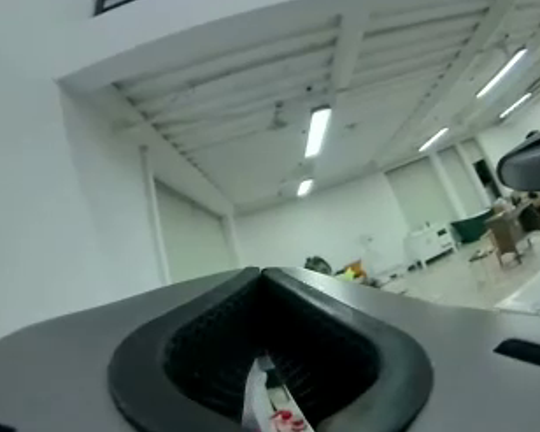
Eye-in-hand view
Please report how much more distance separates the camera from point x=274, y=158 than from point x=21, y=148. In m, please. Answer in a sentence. The depth gap between point x=21, y=148 and the farther point x=274, y=158 is 3.23 meters.
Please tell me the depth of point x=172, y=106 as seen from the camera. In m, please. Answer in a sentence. From the lens, point x=172, y=106 is about 2.19 meters away.
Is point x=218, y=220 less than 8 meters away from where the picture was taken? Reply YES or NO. YES
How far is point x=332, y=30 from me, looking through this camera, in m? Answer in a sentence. The scene depth at point x=332, y=30 is 1.79 meters.
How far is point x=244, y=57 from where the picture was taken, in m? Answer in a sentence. As far as I can tell, point x=244, y=57 is 1.84 meters from the camera.
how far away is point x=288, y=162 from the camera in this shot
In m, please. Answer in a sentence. Along the camera's viewing axis, point x=288, y=162 is 4.43 meters out.
